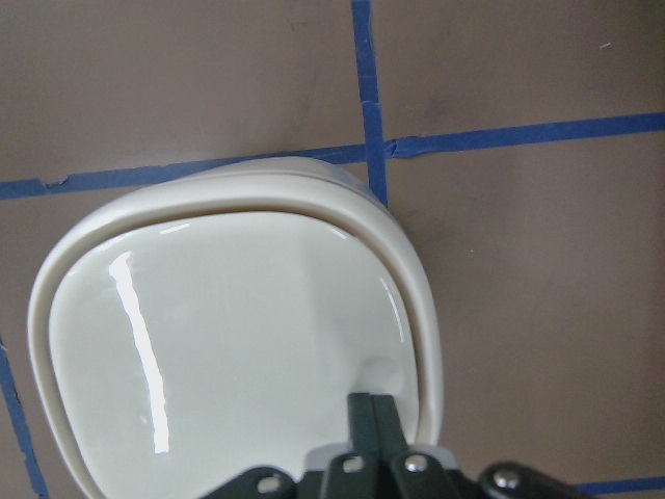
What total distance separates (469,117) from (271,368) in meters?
0.179

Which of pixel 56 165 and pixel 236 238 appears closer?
pixel 236 238

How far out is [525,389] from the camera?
0.998ft

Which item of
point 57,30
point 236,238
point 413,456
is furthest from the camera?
point 57,30

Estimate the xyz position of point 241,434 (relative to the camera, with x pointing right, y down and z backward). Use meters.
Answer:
(-0.031, 0.061, -0.155)

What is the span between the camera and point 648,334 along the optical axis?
0.964ft

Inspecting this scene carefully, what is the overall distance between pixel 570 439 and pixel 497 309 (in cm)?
10.8

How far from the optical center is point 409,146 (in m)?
0.263

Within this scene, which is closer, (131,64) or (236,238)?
(236,238)

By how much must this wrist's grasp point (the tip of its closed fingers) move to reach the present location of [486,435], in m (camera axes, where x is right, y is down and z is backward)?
(0.086, 0.063, -0.154)

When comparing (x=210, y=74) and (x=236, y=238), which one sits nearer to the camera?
(x=236, y=238)

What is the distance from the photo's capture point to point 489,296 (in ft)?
0.943

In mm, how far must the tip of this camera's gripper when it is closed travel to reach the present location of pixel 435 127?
166

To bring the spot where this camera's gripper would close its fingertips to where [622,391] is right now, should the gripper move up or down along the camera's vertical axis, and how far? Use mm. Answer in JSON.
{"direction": "down", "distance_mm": 33}

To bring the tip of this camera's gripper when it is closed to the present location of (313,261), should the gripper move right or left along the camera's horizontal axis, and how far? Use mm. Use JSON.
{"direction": "left", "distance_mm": 18}

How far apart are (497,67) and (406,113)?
52 mm

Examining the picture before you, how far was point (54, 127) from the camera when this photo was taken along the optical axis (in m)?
0.262

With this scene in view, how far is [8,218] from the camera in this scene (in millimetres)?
275

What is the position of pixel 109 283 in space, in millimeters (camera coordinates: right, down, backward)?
(-66, 11, -139)

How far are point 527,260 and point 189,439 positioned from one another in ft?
0.688

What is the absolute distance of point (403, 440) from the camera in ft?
0.418

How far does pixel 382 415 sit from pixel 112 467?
0.302 ft

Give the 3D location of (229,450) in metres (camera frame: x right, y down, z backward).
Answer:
(-0.036, 0.067, -0.157)

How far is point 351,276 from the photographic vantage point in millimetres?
141

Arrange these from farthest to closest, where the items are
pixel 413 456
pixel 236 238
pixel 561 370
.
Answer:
1. pixel 561 370
2. pixel 236 238
3. pixel 413 456

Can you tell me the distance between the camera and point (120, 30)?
0.815ft

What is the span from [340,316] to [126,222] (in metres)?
0.067
